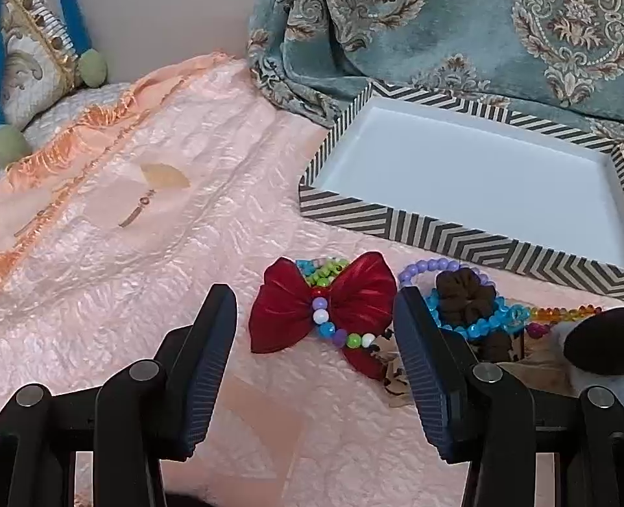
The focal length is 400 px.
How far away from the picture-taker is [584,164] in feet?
1.312

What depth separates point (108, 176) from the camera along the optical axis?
0.399 m

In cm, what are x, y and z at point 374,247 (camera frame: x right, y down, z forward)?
(5.1, -0.4, 32.6)

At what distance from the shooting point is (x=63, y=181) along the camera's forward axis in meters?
0.397

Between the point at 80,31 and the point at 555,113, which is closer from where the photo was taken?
the point at 555,113

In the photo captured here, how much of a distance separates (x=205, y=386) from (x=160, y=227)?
29.2 cm

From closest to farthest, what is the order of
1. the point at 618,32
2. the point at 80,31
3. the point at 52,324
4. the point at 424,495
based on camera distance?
the point at 424,495 < the point at 52,324 < the point at 618,32 < the point at 80,31

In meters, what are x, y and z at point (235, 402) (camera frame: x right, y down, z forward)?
(-0.047, 0.094, 0.235)

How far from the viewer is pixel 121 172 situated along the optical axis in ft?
1.330

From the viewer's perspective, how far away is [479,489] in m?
0.052

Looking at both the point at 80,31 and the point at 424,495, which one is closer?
the point at 424,495

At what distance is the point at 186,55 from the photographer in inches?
24.51

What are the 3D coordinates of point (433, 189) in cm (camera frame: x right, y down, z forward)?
(11.9, -6.1, 37.6)

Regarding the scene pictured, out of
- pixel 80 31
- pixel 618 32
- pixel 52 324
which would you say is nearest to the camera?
pixel 52 324

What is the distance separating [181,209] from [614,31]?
61.1 cm

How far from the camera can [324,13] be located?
0.466 meters

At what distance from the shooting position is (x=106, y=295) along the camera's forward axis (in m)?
0.269

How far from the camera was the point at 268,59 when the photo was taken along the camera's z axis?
0.502m

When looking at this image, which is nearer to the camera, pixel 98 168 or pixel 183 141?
pixel 98 168

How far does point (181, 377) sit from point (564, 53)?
23.09 inches

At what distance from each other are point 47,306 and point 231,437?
0.548 feet

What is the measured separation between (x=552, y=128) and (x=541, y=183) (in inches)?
3.58

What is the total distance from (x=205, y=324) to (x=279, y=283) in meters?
0.166
